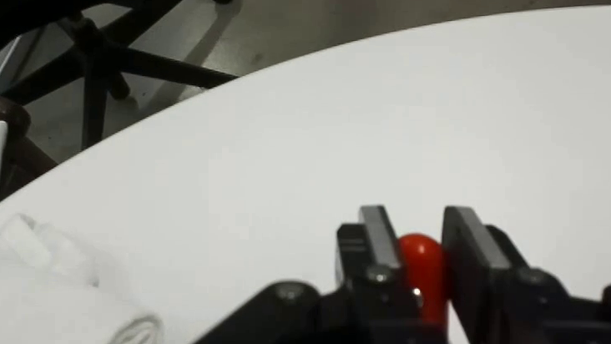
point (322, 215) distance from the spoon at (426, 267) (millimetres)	137
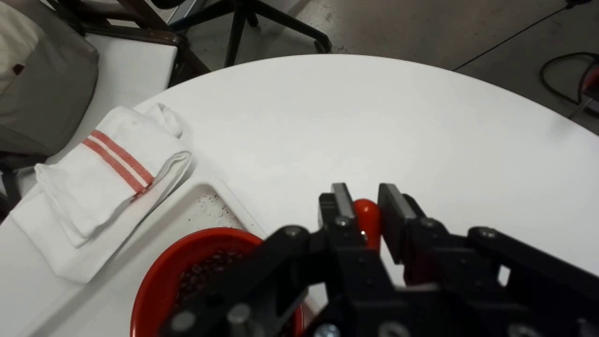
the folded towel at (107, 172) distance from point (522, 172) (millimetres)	447
